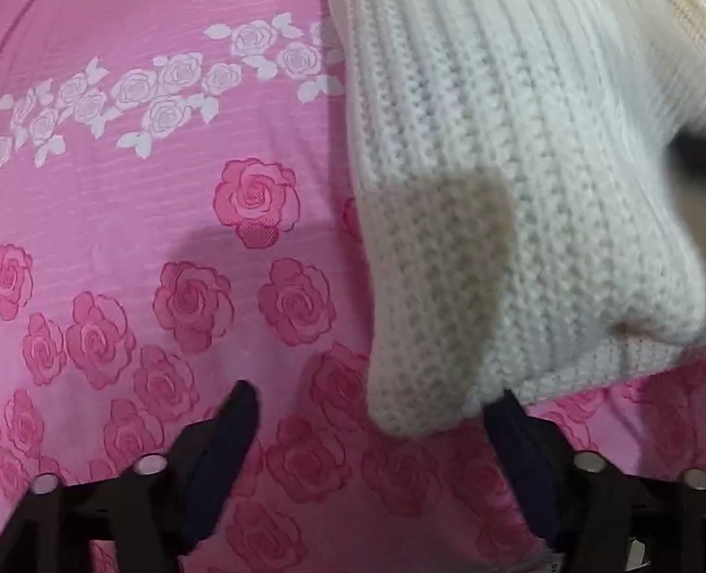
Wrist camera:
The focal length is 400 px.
Q: Is point (523, 555) less than 7.2 centimeters away from where the picture was taken? True or false?
A: false
Q: Depth of point (44, 361) from the viewer? Reply in plain English.
A: The camera sees point (44, 361) at a depth of 14.7 centimeters.
Q: Which is closer to the camera if you compare point (234, 92) and point (532, 442)? Reply in plain English.
A: Measured from the camera, the closer of point (234, 92) and point (532, 442) is point (532, 442).
